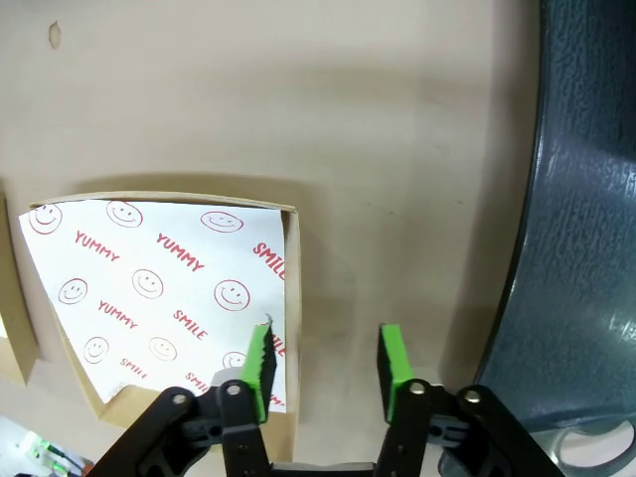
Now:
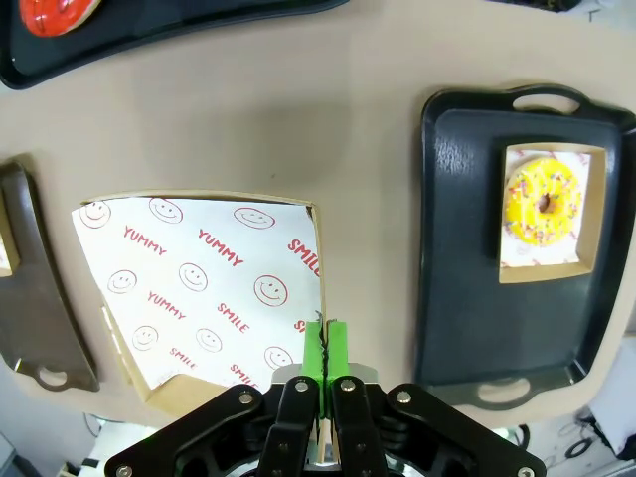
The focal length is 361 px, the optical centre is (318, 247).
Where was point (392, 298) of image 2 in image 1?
[438, 205]
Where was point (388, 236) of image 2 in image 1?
[442, 23]
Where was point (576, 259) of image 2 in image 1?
out of view
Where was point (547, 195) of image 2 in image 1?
out of view
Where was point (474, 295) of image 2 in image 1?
[615, 230]
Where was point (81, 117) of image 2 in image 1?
out of view
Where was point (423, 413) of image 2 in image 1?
on the gripper
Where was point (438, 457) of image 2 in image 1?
on the gripper
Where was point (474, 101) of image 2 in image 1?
out of view
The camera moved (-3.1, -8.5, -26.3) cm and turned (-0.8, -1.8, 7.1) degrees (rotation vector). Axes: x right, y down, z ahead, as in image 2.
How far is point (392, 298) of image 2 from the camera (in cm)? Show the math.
In image 1: (438, 205)
Lens distortion: small
With the camera's turn undone = (438, 205) rotated by (0.8, 1.8, -7.1) degrees = (444, 184)
Shift in y = 184 - 298 = -114 px
Pixels from centre = 184 - 247 = -63 px
Depth = (focal length * move down - pixels from centre * move ahead) / shift = (361 * (-8.5) - (-63) * (-26.3)) / (-114) = (-3068.5 - 1656.9) / (-114) = -4725.4 / (-114) = 41.5 cm
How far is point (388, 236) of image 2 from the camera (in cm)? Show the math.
In image 1: (442, 23)
Lens distortion: too large to triangulate
Estimated depth ≈ 38.1 cm
